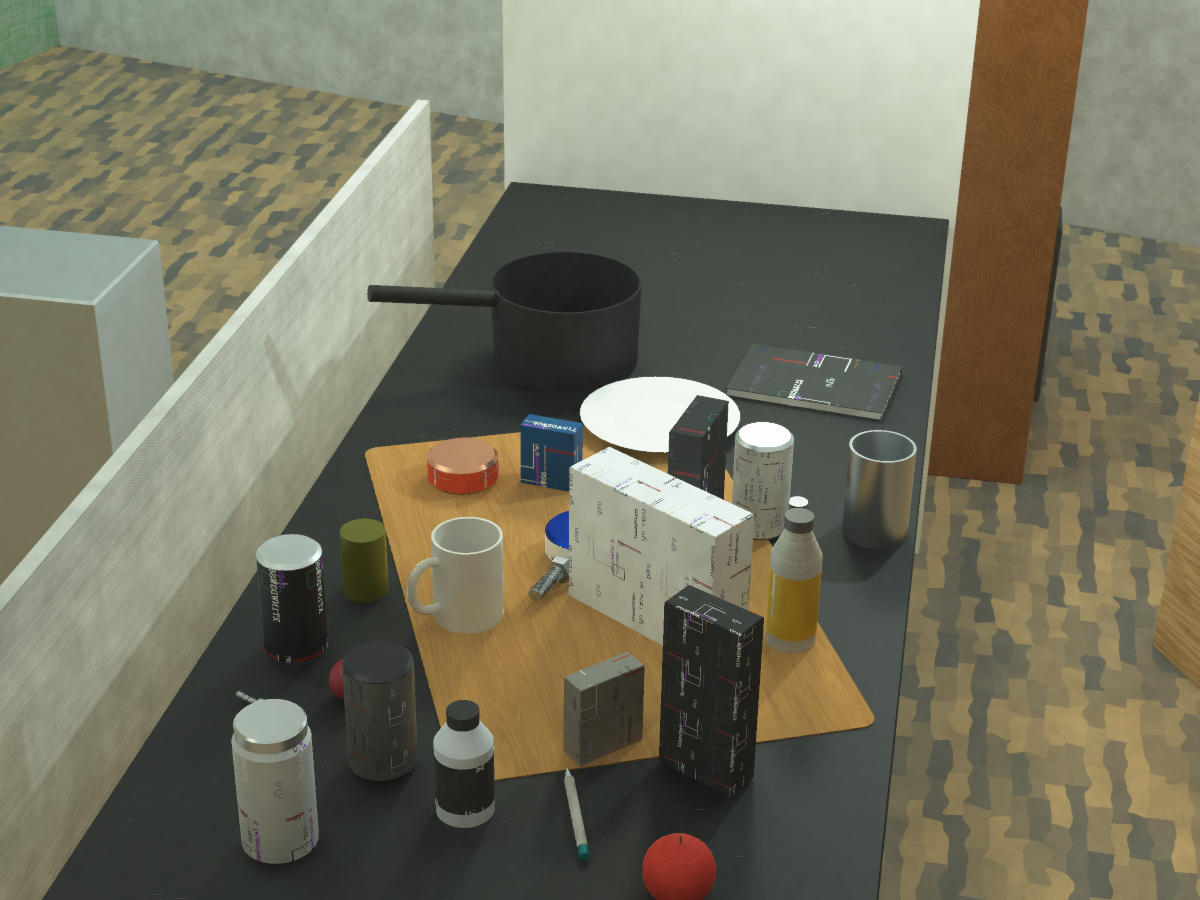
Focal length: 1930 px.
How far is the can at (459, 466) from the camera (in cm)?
228.8
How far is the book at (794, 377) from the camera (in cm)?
254.5
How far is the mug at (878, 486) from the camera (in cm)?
222.2
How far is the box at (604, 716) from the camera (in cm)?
195.1
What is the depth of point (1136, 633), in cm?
315.8
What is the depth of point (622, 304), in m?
2.495
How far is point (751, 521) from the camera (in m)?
1.945
